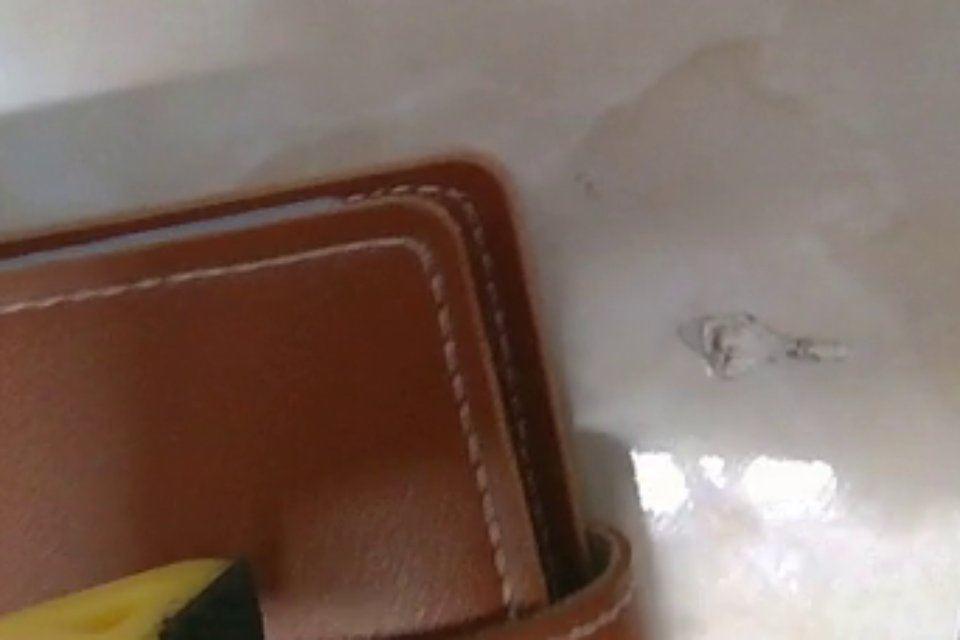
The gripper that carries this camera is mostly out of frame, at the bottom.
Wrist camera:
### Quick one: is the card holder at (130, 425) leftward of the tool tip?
yes

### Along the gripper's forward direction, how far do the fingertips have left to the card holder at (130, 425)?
0.011 m forward.

